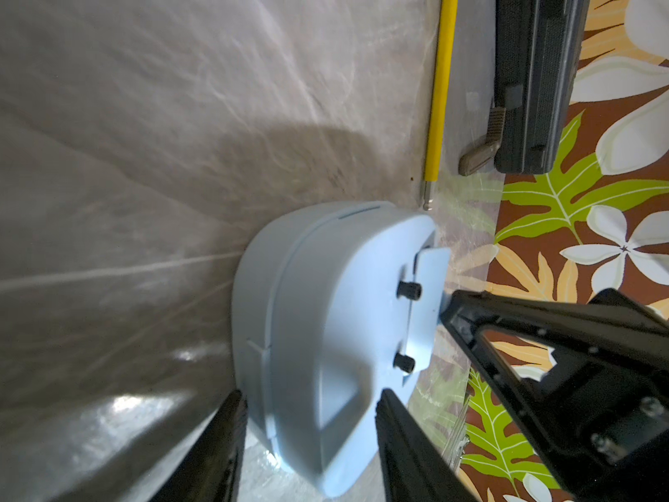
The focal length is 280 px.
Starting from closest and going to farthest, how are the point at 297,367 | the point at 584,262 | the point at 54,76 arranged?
the point at 54,76
the point at 297,367
the point at 584,262

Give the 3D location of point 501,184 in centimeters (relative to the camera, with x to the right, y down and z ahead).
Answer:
(27.8, -10.5, 49.9)

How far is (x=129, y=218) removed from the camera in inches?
2.51

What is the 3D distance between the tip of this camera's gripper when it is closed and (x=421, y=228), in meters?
0.07

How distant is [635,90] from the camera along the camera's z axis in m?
0.47

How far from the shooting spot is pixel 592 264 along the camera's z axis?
517 mm

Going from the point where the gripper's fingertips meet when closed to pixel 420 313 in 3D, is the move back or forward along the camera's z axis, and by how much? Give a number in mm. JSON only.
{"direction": "forward", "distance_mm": 25}

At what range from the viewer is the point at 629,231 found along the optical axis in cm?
48.7

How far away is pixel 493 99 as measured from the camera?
344 mm

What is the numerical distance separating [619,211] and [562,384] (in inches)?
20.25

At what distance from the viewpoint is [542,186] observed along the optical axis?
542 mm

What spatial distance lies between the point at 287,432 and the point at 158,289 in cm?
5.3

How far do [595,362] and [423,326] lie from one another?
0.06 metres

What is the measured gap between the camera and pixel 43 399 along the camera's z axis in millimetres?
56

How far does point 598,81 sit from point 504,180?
189 mm

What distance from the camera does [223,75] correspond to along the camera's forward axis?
0.08 metres

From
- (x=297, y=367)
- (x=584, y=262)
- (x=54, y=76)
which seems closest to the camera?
(x=54, y=76)

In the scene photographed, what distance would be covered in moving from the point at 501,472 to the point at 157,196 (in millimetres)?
833

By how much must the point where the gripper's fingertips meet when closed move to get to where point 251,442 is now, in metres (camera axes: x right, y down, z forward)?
(-0.026, 0.023, 0.018)

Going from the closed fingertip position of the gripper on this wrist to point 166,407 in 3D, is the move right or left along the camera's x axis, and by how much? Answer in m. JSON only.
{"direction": "left", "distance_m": 0.042}

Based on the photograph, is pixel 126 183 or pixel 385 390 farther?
pixel 385 390

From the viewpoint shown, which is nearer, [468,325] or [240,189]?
[240,189]

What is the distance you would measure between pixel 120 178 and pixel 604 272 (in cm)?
67.2

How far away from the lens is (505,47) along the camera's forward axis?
0.988 feet

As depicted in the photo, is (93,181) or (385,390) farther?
(385,390)

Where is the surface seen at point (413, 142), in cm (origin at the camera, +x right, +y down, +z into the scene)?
(5.1, -6.6, 18.8)

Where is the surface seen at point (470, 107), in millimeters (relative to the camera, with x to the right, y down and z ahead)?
(126, -126, 274)
